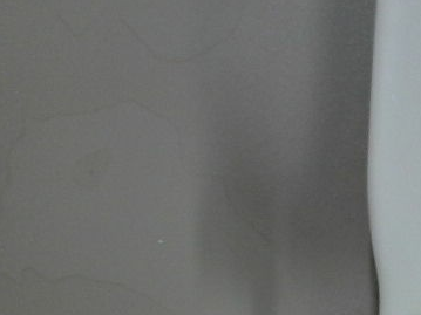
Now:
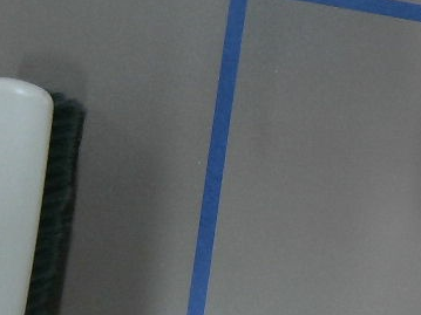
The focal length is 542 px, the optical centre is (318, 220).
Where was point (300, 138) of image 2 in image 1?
out of view
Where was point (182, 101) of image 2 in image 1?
out of view
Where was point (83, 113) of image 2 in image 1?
out of view
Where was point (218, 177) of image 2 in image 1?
out of view
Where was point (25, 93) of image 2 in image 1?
out of view
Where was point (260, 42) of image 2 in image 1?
out of view
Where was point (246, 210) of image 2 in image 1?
out of view
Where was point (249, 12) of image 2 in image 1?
out of view
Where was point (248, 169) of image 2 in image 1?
out of view
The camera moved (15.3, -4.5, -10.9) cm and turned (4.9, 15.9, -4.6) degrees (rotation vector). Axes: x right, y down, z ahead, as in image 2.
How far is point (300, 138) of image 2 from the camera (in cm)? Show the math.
Match in image 1: out of view, so can't triangulate
Depth ≈ 32.6 cm
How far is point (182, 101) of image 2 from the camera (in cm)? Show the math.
Match in image 1: out of view, so can't triangulate
Depth ≈ 31.8 cm
